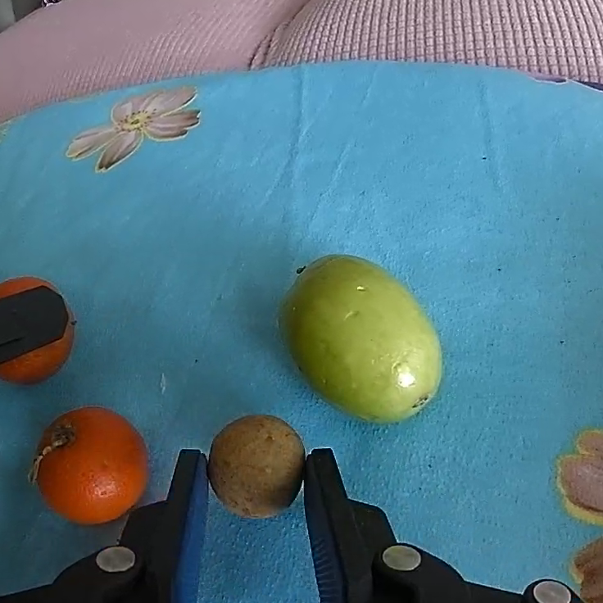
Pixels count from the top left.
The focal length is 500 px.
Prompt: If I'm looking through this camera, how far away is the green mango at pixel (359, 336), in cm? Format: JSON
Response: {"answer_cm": 12.3}

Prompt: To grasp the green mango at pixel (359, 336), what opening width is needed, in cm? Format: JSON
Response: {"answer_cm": 3.5}

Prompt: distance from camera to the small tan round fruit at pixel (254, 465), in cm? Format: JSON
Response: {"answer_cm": 11.6}

